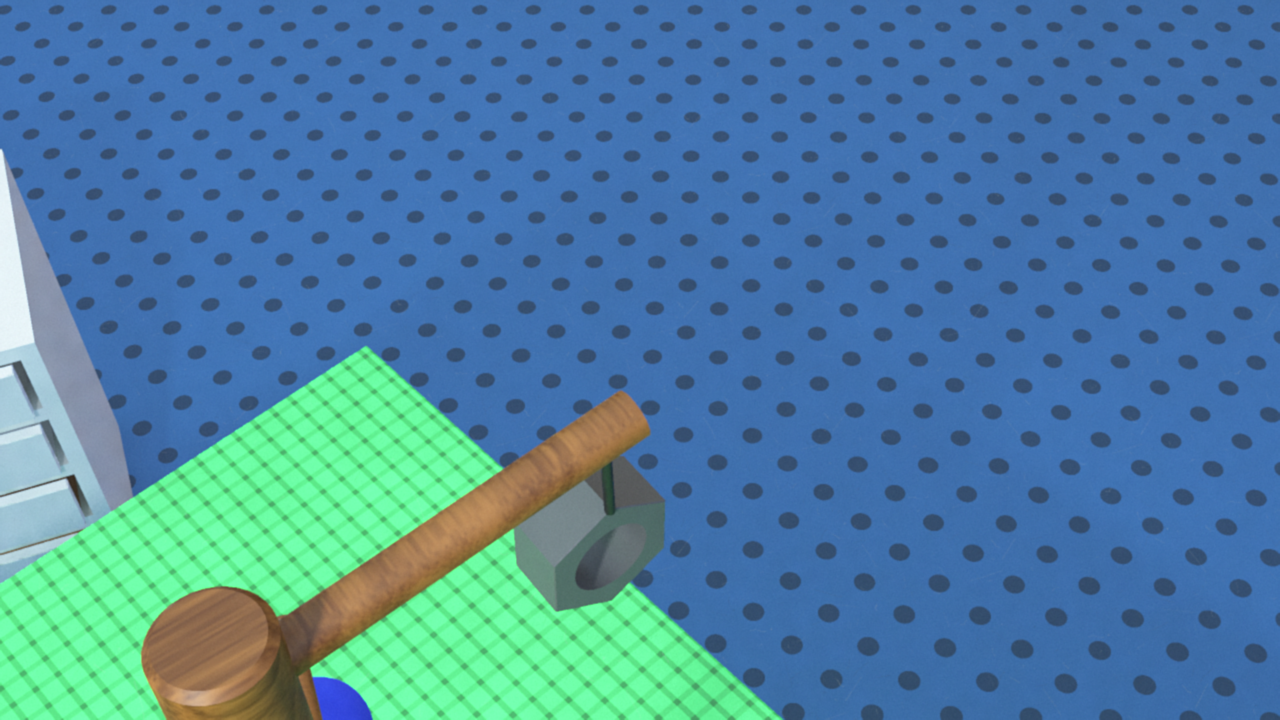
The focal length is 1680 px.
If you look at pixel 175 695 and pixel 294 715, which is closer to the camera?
pixel 175 695

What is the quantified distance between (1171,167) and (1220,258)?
16.5 cm

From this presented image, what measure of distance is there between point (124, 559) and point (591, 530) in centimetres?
63.4

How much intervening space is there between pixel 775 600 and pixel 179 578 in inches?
35.29

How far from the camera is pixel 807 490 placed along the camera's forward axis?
5.975 feet

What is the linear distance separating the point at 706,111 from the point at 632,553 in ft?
6.14

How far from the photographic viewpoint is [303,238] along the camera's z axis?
6.890ft

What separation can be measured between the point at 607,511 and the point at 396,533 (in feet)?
1.94

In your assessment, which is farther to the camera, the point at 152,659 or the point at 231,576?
the point at 231,576

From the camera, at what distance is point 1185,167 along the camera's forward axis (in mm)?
2138

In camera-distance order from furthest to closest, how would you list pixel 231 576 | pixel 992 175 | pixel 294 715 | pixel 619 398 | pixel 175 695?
1. pixel 992 175
2. pixel 231 576
3. pixel 619 398
4. pixel 294 715
5. pixel 175 695

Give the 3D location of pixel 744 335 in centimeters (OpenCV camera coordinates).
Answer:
(12.3, -2.9, 197.2)

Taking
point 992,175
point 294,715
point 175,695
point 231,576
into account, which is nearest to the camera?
point 175,695

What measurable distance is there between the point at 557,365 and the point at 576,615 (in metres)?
1.05

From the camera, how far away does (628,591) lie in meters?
0.92

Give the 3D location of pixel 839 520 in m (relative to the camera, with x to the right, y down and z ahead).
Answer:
(0.213, 0.172, 1.794)

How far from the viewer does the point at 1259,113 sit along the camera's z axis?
2201 millimetres

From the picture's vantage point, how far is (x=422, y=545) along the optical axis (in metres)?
0.34

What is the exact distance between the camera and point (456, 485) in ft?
3.19

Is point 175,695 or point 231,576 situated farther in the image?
point 231,576

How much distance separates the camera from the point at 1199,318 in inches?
77.49

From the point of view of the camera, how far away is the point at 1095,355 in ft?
6.35

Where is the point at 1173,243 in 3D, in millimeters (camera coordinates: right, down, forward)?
(652, -142, 2050)
